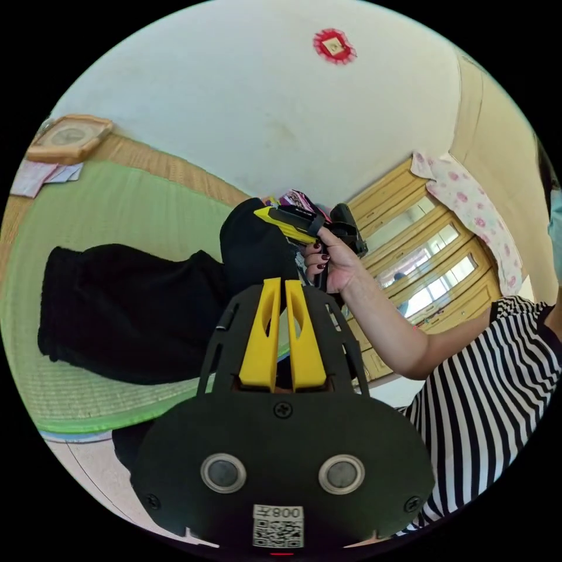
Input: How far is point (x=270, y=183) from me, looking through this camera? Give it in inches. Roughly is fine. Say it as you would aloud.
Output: forty-five inches
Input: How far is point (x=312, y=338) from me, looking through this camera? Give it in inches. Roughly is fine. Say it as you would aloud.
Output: three inches
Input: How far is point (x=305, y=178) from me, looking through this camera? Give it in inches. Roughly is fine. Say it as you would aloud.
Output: forty-nine inches
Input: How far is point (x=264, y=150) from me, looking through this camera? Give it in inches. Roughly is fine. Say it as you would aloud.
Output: thirty-four inches
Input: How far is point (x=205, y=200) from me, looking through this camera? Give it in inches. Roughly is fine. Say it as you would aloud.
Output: twenty-six inches
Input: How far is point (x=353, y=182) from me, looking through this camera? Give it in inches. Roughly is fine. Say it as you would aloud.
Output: fifty-nine inches
